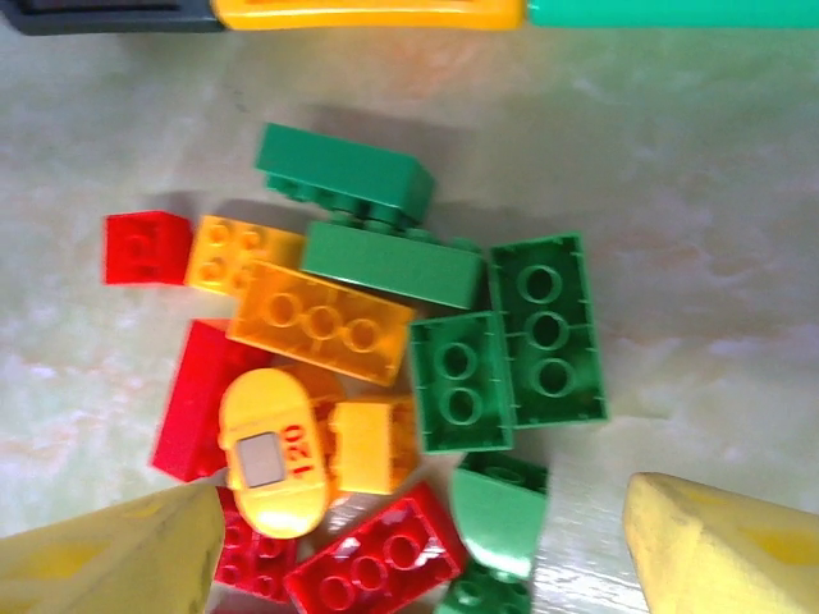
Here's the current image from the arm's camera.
If the aim is to nudge the orange-yellow brick located at (x=294, y=314) so it ends up further from the green brick located at (x=539, y=287), should the gripper contact the orange-yellow brick located at (x=294, y=314) on its left or right side from the camera's perspective?
Options: right | left
right
Suppose a robot labels objects in order along a horizontal pass, and the small red plastic brick located at (x=407, y=550) gets a later label than the green brick located at (x=539, y=287). Did it start at the left or right?
Options: right | left
right
